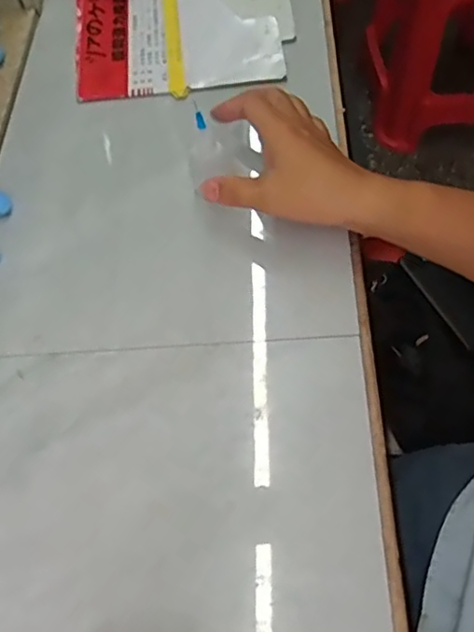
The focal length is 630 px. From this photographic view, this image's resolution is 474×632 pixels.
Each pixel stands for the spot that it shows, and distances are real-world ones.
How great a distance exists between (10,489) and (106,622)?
0.10 metres

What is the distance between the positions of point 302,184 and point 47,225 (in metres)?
0.23

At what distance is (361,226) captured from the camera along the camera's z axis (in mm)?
474

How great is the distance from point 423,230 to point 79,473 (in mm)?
295

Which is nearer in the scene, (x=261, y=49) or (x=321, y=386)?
(x=321, y=386)

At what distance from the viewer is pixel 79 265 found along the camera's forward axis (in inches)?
20.97

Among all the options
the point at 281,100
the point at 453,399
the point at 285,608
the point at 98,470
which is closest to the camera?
the point at 285,608

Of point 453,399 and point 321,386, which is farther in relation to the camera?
point 453,399

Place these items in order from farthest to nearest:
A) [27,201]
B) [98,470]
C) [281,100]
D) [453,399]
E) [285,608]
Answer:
1. [453,399]
2. [27,201]
3. [281,100]
4. [98,470]
5. [285,608]

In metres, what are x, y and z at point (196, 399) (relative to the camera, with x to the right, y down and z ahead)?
(-0.026, 0.057, 0.468)

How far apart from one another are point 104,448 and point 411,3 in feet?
3.67

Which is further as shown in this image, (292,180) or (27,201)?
(27,201)

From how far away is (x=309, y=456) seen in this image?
43.9 centimetres

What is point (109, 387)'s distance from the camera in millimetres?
477

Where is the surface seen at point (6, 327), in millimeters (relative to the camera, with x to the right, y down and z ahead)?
(-172, 5, 510)

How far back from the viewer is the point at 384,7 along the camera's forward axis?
51.02 inches

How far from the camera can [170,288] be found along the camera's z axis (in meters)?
0.51

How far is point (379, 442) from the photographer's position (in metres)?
0.45

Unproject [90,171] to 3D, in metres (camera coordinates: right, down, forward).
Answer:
(-0.129, -0.132, 0.575)

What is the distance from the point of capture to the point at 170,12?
0.65 metres

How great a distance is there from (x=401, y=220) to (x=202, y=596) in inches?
11.17

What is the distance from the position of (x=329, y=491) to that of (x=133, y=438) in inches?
5.47

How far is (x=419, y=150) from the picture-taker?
1416 mm
